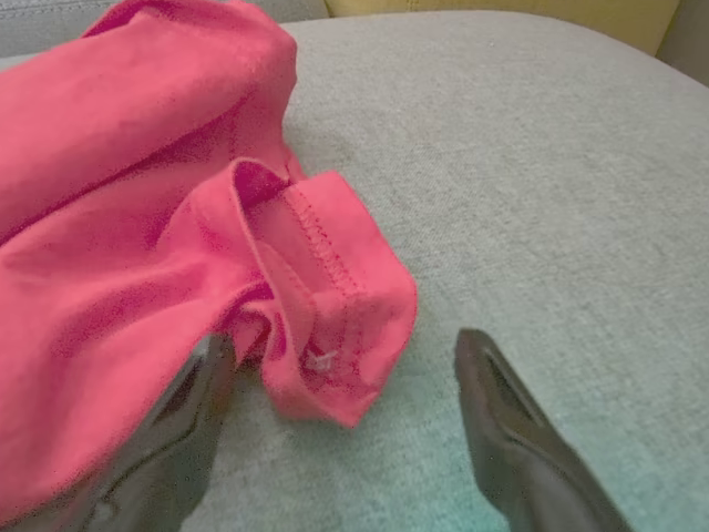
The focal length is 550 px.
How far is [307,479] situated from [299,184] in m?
0.07

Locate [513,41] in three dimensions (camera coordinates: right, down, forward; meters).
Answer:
(0.084, -0.119, 0.302)

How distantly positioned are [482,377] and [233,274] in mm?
64

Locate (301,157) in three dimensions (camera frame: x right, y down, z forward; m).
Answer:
(-0.018, -0.037, 0.190)

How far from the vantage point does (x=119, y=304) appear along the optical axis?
4.62 inches

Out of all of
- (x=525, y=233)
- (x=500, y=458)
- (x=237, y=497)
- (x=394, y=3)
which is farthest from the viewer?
(x=394, y=3)

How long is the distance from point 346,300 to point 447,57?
0.19 meters

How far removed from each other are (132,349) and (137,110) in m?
0.07

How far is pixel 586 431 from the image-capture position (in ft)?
0.40

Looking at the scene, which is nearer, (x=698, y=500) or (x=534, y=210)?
(x=698, y=500)

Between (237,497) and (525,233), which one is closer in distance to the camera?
(237,497)

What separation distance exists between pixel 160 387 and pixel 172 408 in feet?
0.06

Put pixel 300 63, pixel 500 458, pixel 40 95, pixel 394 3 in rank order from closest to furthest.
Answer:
pixel 500 458
pixel 40 95
pixel 300 63
pixel 394 3

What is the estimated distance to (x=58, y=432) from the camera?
0.326 feet

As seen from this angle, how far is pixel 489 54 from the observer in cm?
28.0

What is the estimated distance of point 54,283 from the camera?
11.6 cm

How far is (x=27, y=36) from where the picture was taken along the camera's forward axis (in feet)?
1.31

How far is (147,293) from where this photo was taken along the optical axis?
0.12 m

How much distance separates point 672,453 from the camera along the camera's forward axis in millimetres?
120

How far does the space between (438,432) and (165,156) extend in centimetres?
10.3

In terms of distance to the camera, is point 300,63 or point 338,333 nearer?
point 338,333

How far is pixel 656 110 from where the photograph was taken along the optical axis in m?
0.25

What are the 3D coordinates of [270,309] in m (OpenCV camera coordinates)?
(-0.018, 0.009, 0.114)
